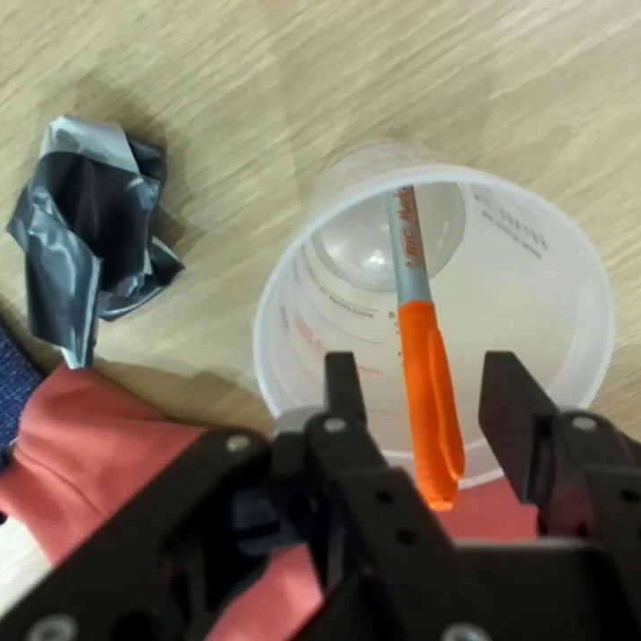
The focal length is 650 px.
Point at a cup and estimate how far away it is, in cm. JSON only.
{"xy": [516, 295], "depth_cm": 21.7}
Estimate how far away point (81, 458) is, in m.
0.285
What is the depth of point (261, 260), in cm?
27.5
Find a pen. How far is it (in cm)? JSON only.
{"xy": [420, 348], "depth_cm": 20.0}
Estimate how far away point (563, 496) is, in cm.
11.8
